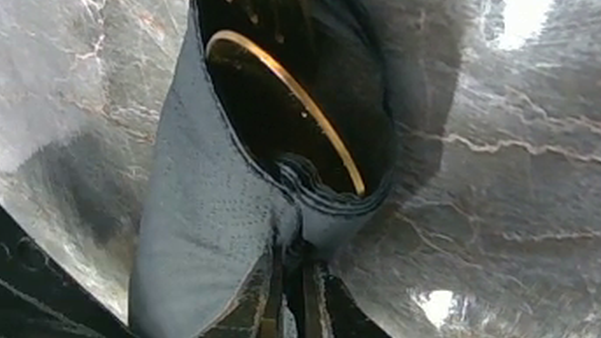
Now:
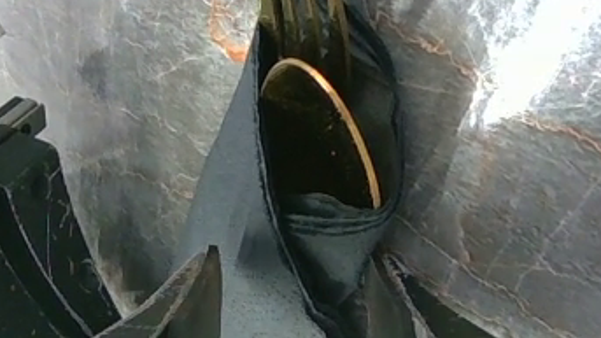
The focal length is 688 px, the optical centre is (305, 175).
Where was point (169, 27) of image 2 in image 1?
out of view
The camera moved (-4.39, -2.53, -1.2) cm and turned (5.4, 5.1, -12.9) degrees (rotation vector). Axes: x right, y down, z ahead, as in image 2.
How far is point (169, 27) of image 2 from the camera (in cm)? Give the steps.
Match in image 1: out of view, so can't triangulate
Depth ≈ 17.8 cm
